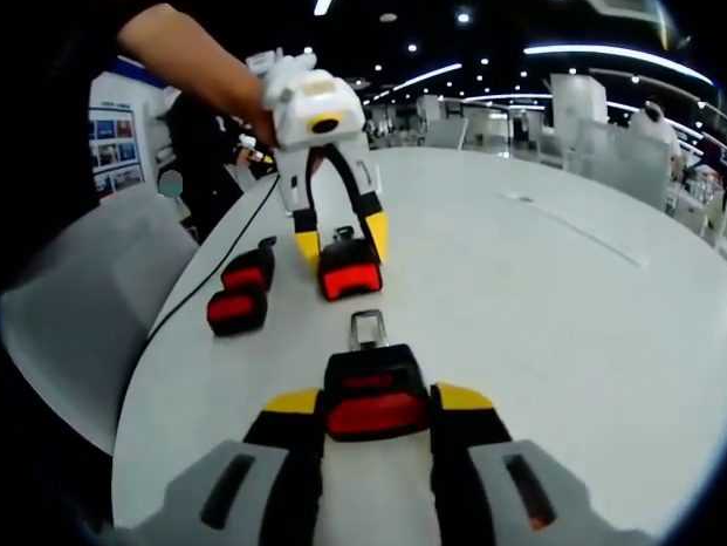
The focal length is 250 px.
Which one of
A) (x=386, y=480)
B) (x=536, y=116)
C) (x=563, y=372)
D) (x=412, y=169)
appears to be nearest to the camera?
(x=386, y=480)

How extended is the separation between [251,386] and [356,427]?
0.282 ft

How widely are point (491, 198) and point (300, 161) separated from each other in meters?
0.352

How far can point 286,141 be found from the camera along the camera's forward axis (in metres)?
0.172

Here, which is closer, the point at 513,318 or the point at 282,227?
the point at 513,318

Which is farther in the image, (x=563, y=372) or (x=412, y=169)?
(x=412, y=169)

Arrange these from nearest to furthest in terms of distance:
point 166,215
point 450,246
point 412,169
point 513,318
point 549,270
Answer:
point 513,318 < point 549,270 < point 450,246 < point 166,215 < point 412,169

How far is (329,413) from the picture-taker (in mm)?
97

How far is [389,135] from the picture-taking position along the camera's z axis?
5.393 m

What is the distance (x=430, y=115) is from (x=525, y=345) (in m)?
6.493

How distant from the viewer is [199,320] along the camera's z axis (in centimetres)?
21.3

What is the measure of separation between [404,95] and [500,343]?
6.747 m

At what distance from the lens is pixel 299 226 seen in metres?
0.217

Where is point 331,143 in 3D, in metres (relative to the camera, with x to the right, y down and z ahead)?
(-0.030, -0.121, 0.208)

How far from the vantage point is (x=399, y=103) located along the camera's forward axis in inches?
203.72

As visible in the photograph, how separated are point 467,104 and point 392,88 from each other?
1.904 meters

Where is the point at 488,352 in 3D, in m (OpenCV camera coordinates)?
(0.080, 0.050, 0.137)

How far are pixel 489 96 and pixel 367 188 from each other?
6616 millimetres

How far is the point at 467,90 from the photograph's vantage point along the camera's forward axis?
14.768 ft

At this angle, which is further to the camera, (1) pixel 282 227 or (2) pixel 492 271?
(1) pixel 282 227

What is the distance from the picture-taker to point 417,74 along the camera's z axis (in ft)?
14.906

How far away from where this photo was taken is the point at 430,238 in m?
0.287

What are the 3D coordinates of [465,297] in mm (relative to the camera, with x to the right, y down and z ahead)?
(82, 19, 187)
